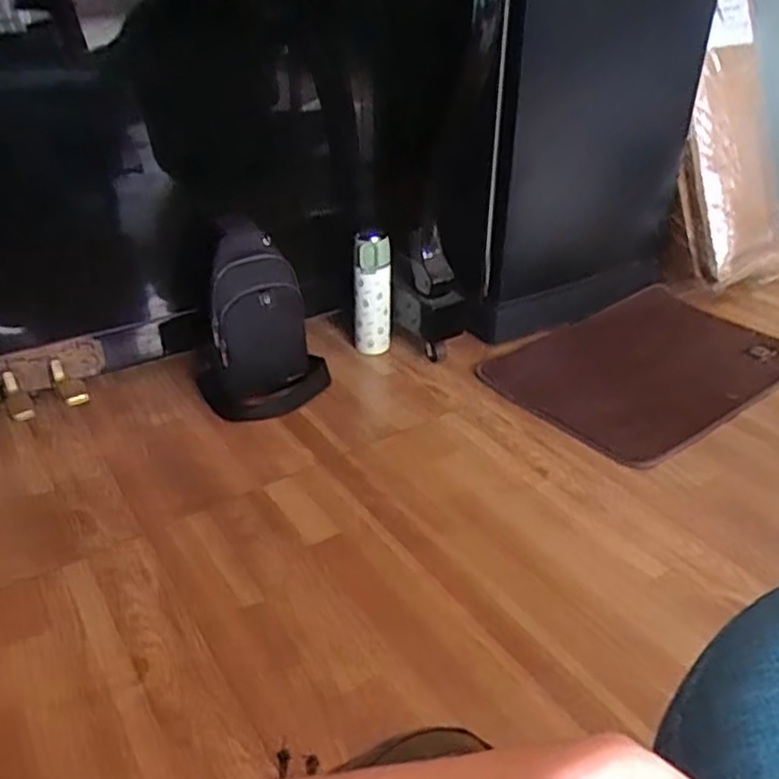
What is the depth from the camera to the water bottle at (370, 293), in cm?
128.7
